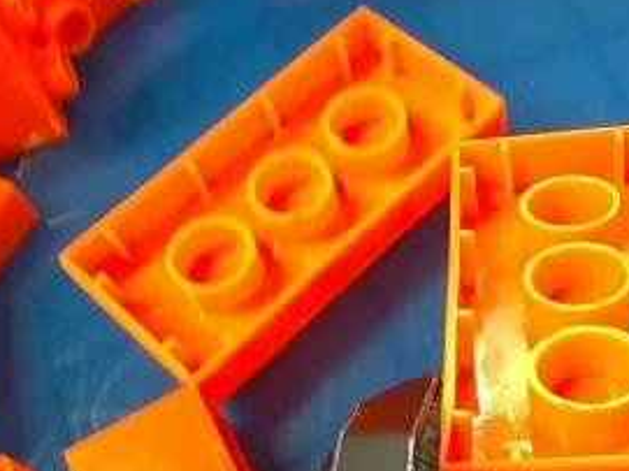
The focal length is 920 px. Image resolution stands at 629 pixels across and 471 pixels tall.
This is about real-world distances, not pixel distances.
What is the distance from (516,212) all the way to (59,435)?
0.072 m

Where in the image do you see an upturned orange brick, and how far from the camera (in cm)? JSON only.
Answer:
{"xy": [604, 323], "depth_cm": 9.2}

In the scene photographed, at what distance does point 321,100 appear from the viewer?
0.146 meters

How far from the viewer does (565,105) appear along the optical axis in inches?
5.90

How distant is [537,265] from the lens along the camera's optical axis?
0.322 ft

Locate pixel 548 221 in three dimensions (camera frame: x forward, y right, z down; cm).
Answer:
(11.0, 2.9, -0.2)

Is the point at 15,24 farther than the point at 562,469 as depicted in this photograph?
Yes

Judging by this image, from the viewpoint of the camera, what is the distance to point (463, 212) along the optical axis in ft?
0.363

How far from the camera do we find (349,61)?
14.7cm

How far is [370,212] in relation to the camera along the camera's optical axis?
0.435ft

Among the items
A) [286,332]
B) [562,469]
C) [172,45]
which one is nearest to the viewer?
[562,469]

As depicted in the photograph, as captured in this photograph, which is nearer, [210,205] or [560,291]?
[560,291]

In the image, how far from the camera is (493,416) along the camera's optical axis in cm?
8.9

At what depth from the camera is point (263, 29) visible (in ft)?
0.566

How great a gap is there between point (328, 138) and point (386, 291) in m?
0.024

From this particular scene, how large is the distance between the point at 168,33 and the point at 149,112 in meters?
0.019

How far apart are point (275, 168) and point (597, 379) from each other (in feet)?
0.202

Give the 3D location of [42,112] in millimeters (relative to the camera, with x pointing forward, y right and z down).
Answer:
(162, -44, -20)
